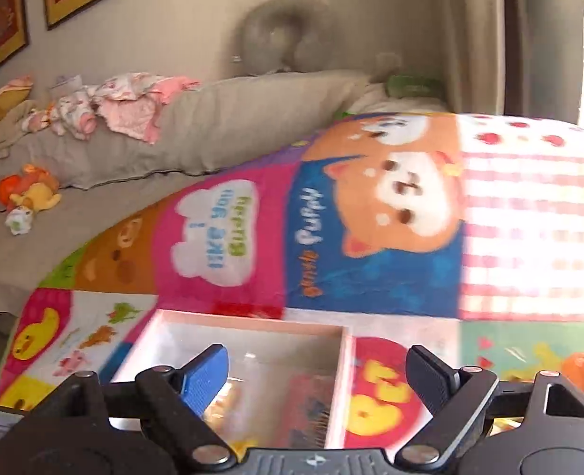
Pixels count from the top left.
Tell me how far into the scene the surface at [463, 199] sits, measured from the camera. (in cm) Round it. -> The camera is 34 cm from the surface at [463, 199].
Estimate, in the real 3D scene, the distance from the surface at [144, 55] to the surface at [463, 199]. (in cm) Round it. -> 134 cm
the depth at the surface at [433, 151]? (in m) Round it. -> 0.37 m from the camera.
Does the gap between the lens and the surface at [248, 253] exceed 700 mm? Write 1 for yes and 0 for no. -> 0
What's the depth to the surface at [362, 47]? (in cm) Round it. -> Roughly 100 cm.
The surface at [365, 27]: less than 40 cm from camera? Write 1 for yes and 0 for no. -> 0
